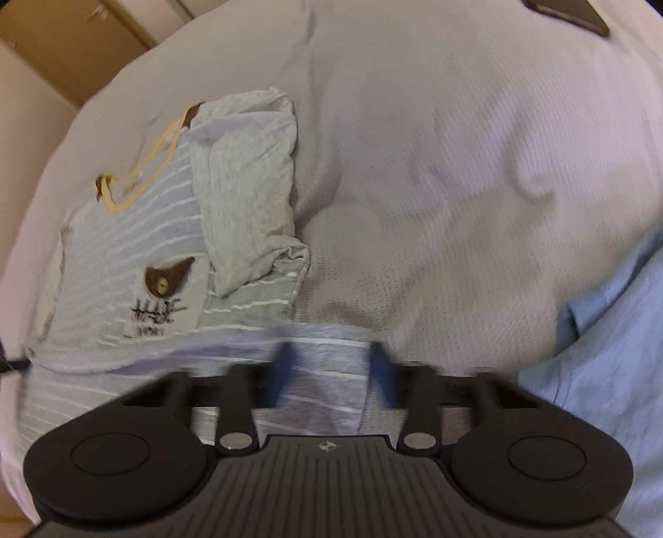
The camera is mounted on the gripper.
1. what depth is the point at (x=563, y=156) at
Use inches. Leave out the unit.
4.9
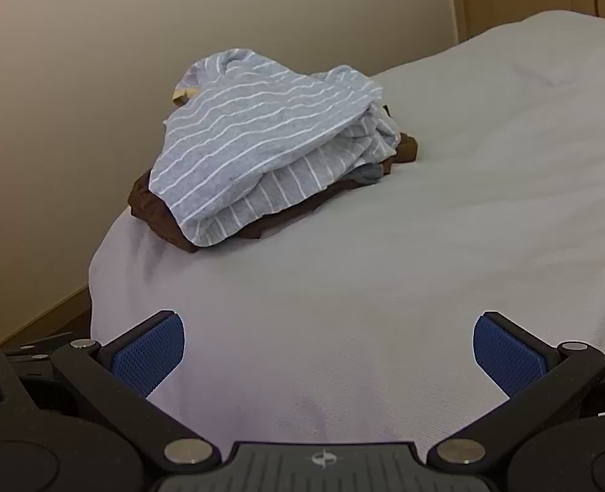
2. what depth is the point at (x=482, y=8) at
Use inches. Leave out the unit.
93.9
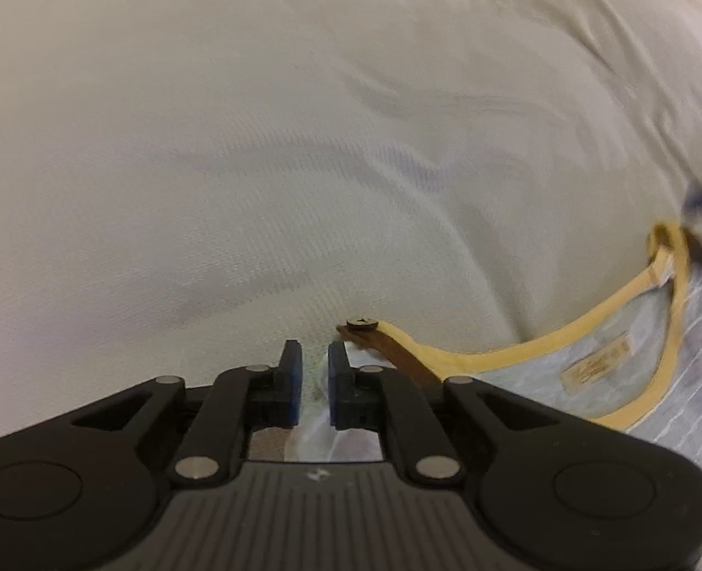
3. what depth is the point at (x=127, y=441) at
Use inches. Leave out the unit.
2.5
